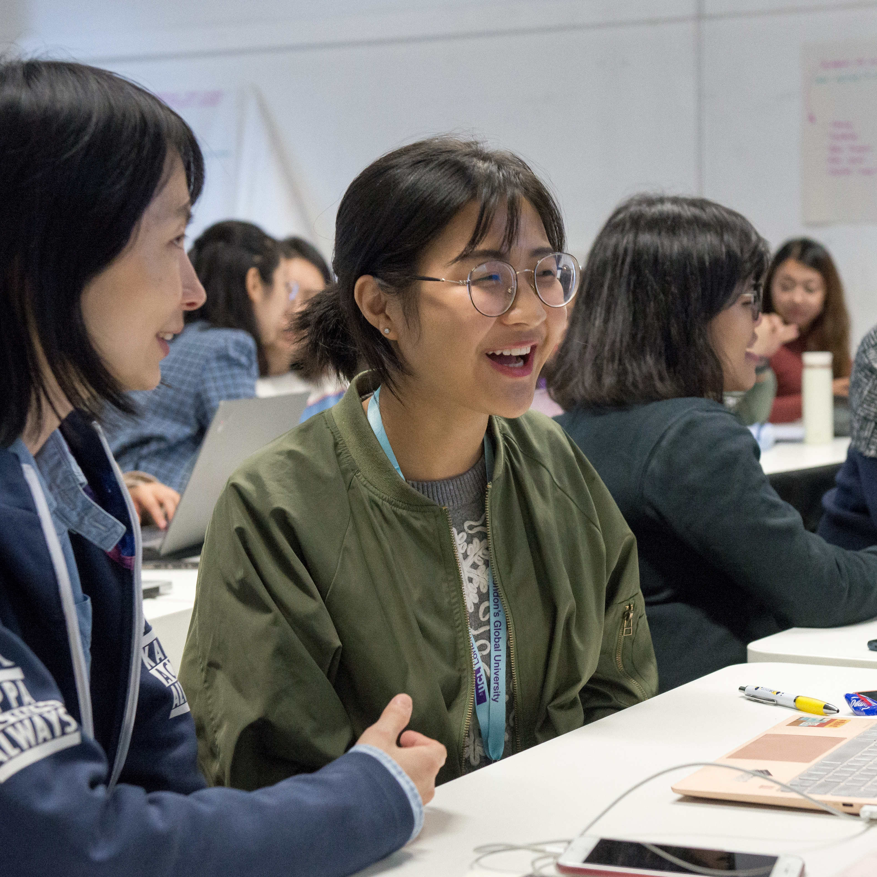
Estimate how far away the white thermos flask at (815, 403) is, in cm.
387.1
